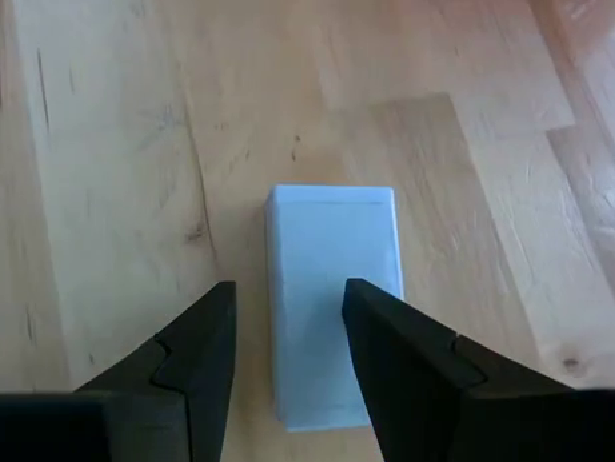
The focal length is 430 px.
Input: I need the depth offset of the surface at [143, 42] relative to the surface at [347, 337], please.
Output: The surface at [143, 42] is farther by 2.0 centimeters.
Input: What's the range from the camera to the planked wooden table at [75, 152]?
Output: It's roughly 11.6 centimeters from the lens.
Input: Please tell me the depth of the surface at [547, 317] as seen from the camera.
Output: Approximately 13.9 centimeters.
Input: How far is the planked wooden table at [75, 152] located from the surface at [108, 180]?
Output: My estimate is 1.2 centimeters.
Input: Guess how far the surface at [112, 167] is from the lens.
Output: 11.7 centimeters, roughly.
Input: Guess how far the surface at [108, 180] is from the lens.
Output: Depth: 11.7 centimeters.
Input: How far from the camera would you say the surface at [26, 273] is?
Output: Depth: 10.7 centimeters.
Input: Looking at this photo, what's the depth of the surface at [454, 155]?
Output: Looks like 14.2 centimeters.
